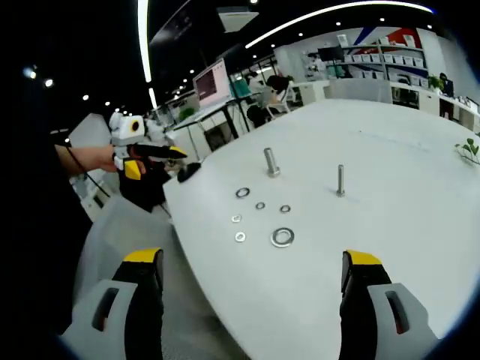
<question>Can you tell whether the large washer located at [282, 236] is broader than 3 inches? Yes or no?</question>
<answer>no</answer>
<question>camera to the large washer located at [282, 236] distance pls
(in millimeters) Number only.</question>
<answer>228</answer>
